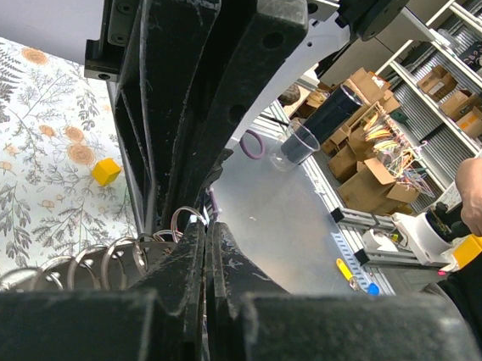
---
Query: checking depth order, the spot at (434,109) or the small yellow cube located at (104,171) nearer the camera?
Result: small yellow cube located at (104,171)
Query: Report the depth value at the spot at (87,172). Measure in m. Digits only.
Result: 0.489
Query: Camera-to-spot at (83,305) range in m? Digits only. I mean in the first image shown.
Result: 0.031
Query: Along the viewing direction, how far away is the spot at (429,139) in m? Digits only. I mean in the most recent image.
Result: 3.786
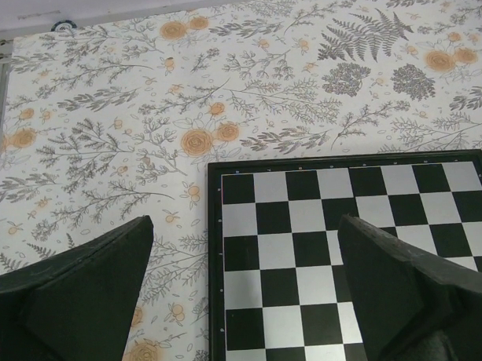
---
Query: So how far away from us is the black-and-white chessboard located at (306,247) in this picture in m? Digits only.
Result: 0.339
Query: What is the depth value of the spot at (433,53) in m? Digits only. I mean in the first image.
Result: 3.889
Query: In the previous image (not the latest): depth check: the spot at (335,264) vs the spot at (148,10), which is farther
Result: spot at (335,264)
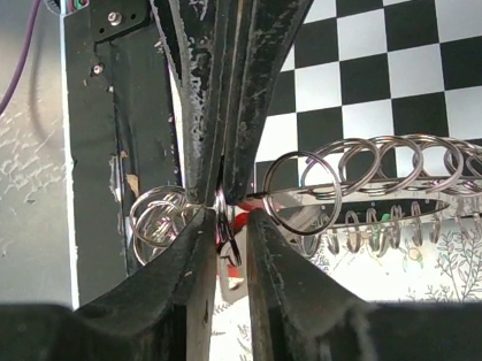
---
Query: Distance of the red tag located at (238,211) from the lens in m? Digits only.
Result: 0.136
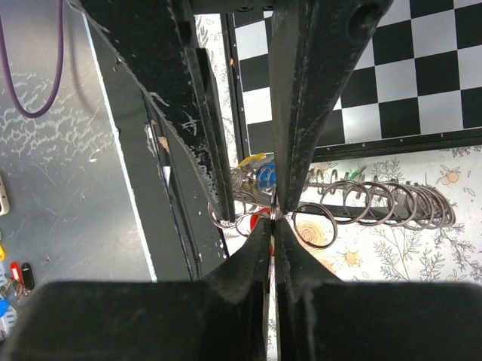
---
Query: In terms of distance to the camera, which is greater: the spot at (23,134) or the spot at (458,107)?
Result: spot at (23,134)
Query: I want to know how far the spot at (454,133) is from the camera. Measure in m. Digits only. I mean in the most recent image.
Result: 0.277
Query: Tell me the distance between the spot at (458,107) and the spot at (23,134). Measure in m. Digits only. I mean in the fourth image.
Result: 0.622
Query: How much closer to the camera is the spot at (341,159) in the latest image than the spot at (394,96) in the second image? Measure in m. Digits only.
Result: 0.117
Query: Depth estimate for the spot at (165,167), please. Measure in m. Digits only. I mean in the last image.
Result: 0.447
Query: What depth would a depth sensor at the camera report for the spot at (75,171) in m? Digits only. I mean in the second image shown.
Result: 0.410
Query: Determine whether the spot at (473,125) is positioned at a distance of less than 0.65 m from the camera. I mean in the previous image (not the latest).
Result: yes
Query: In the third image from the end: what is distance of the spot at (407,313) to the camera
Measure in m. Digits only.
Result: 0.085
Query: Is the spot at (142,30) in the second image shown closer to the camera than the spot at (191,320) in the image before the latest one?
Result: no
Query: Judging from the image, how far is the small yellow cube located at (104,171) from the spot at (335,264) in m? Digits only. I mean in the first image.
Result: 0.479
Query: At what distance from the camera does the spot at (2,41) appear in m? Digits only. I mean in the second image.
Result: 0.518
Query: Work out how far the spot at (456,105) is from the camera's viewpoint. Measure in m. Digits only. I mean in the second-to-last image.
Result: 0.333
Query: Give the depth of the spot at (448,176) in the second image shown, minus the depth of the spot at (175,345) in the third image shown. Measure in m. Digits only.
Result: 0.303
